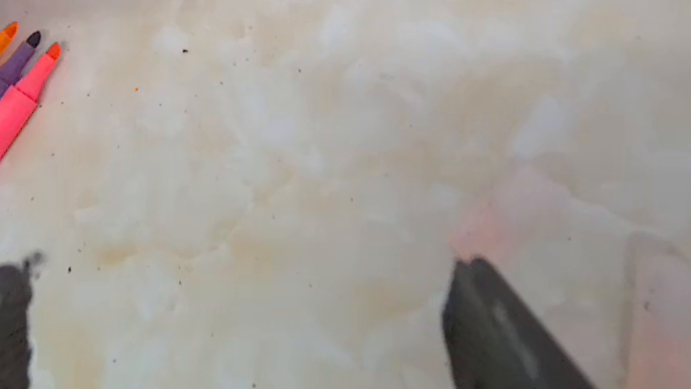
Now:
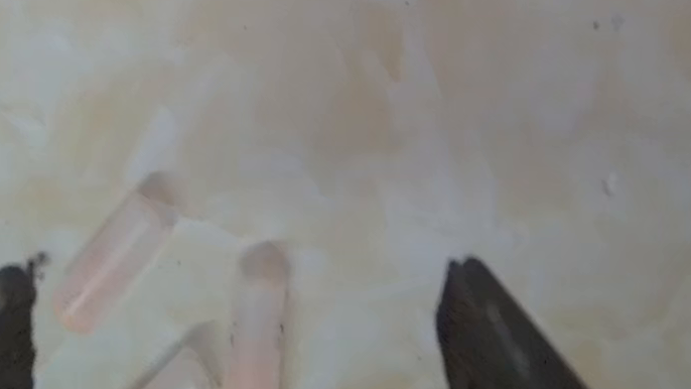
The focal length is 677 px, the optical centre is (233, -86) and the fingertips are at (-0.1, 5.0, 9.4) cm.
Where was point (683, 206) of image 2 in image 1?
out of view
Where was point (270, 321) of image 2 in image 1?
[688, 304]
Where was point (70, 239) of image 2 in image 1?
[450, 197]
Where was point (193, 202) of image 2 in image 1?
[584, 185]
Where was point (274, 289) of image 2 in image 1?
[688, 275]
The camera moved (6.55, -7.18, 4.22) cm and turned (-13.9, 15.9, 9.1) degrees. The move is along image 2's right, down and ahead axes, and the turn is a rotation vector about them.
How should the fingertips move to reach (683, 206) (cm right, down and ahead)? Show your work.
Same point in image 1: out of view, so can't triangulate
Depth by eye ≈ 17.7 cm
Right of the camera ≈ 11.8 cm
Down from the camera ≈ 7.1 cm
Offset = (right, down, depth) - fingertips = (11.8, 7.1, 17.7) - (-0.1, 5.0, 9.4) = (11.9, 2.1, 8.3) cm
Between the fingers? no
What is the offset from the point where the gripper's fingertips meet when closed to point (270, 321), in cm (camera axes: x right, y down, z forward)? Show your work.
Same point in image 1: (688, 304)
Lens distortion: small
Without the rotation = (688, 304) rotated by (13.9, -15.9, -9.1) degrees = (460, 29)
Disparity in y = 29 - 321 = -292 px
Pixels from centre = 29 - (-86) = 115 px
Depth = (focal length · move down - pixels from centre · move ahead) / disparity = (677 · (-7.18) - 115 · 4.22) / (-292) = (-4860.86 - 485.3) / (-292) = -5346.16 / (-292) = 18.3 cm
Right of the camera ≈ 1.0 cm
Down from the camera ≈ 10.3 cm
Offset = (right, down, depth) - fingertips = (1.0, 10.3, 18.3) - (-0.1, 5.0, 9.4) = (1.1, 5.3, 8.9) cm
Between the fingers? no
